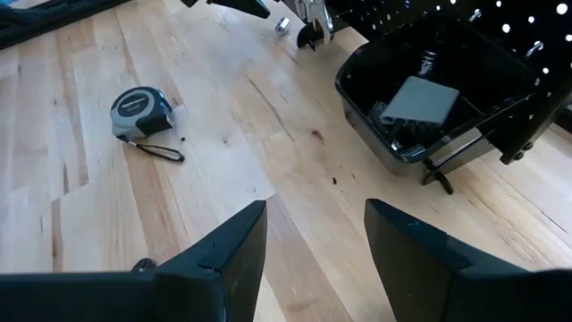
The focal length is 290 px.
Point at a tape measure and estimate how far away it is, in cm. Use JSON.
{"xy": [141, 111], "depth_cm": 32.7}
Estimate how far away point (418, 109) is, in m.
0.220
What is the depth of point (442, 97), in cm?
22.7
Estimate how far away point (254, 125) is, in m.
0.336
